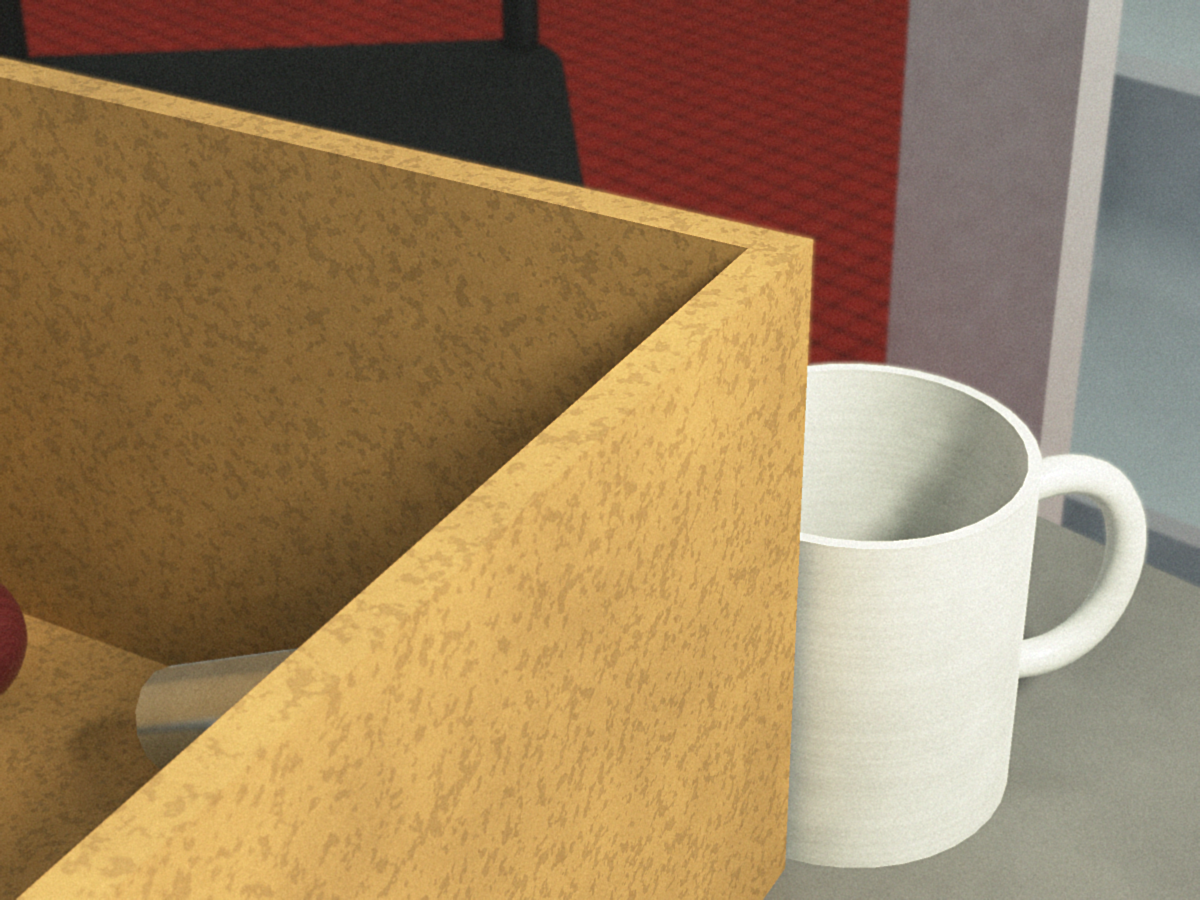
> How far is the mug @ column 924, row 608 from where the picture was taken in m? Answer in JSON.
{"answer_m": 0.50}
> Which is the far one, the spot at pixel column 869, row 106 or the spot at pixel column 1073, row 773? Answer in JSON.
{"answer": "spot at pixel column 869, row 106"}
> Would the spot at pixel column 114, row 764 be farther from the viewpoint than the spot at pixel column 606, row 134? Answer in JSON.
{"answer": false}
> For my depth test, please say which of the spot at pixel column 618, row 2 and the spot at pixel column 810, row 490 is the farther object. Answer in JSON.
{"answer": "spot at pixel column 618, row 2"}
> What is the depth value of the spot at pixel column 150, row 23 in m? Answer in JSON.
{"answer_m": 3.02}
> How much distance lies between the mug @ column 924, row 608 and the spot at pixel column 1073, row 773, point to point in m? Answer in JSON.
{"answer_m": 0.10}
